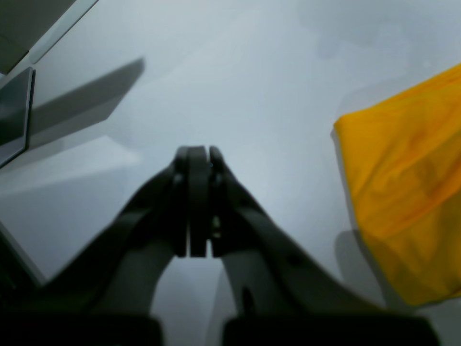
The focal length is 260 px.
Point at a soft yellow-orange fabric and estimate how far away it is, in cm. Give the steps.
Pixel: (420, 141)
Edge pixels: (416, 86), (457, 295)
Span in pixels = √((457 − 416)² + (295 − 86)²) = 213 px
Actual span ≈ 15.3 cm
Depth = focal length × actual span / span in pixels = 260 × 15.3 / 213 = 18.7 cm
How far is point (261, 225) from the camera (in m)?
0.075
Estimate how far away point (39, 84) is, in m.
0.574
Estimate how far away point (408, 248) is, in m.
0.182
